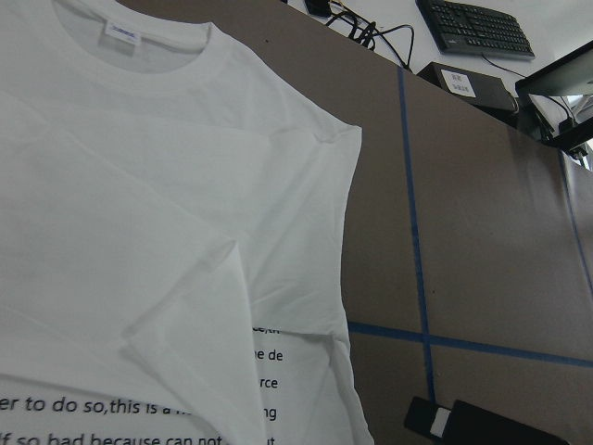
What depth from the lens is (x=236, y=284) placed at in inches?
14.69

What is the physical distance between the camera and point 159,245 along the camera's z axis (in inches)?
13.86

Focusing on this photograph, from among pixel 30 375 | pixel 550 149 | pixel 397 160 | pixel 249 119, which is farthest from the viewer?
pixel 550 149

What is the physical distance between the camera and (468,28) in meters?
1.028

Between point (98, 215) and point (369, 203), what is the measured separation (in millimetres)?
293

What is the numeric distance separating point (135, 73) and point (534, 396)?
0.586 metres

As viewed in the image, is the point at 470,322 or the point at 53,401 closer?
the point at 53,401

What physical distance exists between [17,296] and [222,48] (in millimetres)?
316

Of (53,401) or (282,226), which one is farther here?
(282,226)

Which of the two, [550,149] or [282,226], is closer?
[282,226]

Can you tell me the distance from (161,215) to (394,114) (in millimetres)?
370

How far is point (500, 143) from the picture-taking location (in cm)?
72.8

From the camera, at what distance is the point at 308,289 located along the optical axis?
0.408 metres

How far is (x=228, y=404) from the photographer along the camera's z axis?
334 mm

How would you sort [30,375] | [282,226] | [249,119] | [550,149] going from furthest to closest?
[550,149] → [249,119] → [282,226] → [30,375]

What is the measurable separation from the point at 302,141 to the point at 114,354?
0.286 m

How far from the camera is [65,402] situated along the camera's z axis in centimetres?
28.2

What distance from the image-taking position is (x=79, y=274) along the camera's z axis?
0.313 metres

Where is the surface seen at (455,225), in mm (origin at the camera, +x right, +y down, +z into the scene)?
(212, 1, 577)

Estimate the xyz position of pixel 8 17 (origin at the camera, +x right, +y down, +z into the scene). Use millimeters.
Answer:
(-238, -172, 353)

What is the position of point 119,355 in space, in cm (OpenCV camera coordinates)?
(-12.7, 9.3, 30.8)

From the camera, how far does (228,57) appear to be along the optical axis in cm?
46.6

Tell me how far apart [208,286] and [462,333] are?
319mm
